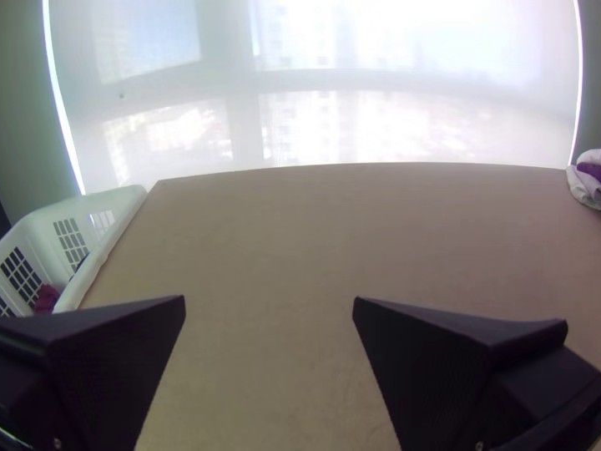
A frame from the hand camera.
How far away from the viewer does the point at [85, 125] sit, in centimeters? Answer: Around 64.1 centimeters
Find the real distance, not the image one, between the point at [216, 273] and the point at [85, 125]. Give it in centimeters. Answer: Around 72.7 centimeters
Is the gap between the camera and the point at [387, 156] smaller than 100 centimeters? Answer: Yes
